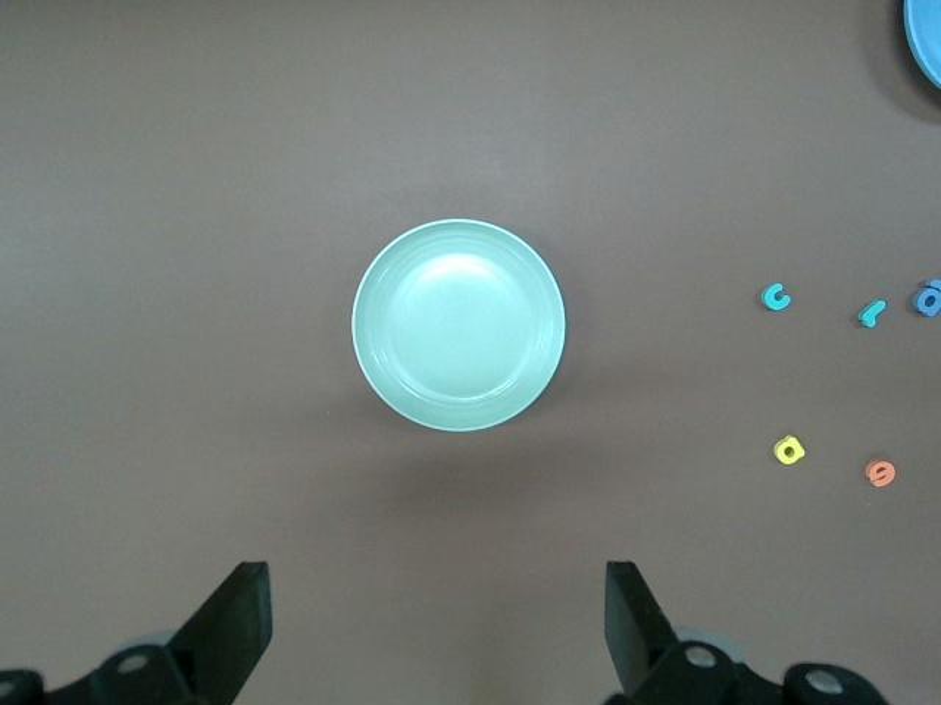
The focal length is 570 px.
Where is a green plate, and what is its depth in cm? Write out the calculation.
Pixel: (459, 312)
Opposite edges: (458, 219), (458, 431)
Span in pixels = 431 − 219 = 212 px
True span ≈ 19.8 cm
Depth = focal length × true span ÷ span in pixels = 570 × 19.8 ÷ 212 = 53.2 cm
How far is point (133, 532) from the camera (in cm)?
58.7
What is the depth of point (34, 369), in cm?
56.1
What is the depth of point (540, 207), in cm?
53.7
